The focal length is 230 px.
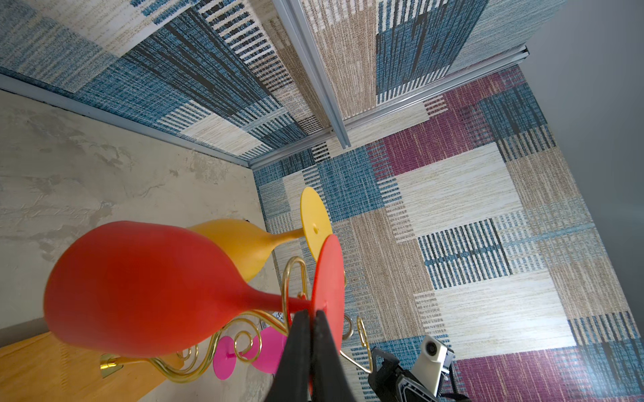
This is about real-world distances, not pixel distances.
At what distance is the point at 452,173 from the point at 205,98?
72.8cm

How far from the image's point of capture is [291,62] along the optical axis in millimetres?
469

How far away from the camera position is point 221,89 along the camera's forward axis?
48.7 centimetres

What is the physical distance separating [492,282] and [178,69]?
939 mm

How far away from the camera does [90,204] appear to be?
1.128 ft

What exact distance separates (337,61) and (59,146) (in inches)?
19.97

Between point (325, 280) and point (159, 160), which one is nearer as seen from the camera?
point (325, 280)

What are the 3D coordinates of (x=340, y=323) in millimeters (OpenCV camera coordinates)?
(19, 70, 132)

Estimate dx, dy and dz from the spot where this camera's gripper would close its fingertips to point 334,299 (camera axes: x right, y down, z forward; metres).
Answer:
(0.014, 0.002, 0.027)

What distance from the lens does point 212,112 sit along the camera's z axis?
0.546 meters

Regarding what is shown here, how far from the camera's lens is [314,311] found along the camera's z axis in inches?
3.51

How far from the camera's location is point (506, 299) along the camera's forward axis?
0.656 metres

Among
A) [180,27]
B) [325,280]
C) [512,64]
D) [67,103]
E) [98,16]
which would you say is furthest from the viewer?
[512,64]

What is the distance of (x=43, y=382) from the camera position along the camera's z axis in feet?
0.789

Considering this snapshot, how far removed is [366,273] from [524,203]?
1.644ft

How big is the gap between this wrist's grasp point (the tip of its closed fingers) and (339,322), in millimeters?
42

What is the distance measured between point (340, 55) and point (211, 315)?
512 millimetres

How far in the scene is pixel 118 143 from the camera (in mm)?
414

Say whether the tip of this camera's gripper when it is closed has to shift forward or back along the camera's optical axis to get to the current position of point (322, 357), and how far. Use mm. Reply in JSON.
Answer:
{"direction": "back", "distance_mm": 25}

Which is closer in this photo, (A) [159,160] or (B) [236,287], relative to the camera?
(B) [236,287]

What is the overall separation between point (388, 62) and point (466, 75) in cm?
33.6

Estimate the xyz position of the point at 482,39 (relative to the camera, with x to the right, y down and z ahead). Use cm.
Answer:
(43.4, -36.1, 56.1)

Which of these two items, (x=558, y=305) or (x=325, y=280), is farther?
(x=558, y=305)

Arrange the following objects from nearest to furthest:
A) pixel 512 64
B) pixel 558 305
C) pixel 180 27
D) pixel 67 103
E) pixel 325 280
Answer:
pixel 325 280, pixel 180 27, pixel 67 103, pixel 558 305, pixel 512 64

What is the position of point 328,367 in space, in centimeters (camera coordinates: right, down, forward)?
(0.6, 4.7, 6.6)

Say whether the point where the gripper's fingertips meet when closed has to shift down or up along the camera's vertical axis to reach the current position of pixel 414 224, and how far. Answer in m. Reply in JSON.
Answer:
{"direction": "down", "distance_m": 0.041}

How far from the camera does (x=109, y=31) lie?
31.0 cm
